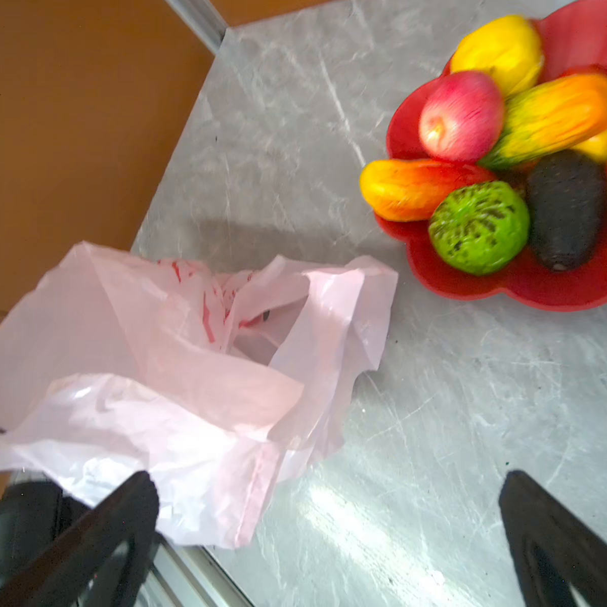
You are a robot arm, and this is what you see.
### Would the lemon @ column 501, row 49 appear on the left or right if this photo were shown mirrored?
left

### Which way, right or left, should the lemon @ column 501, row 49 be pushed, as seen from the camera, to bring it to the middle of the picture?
left

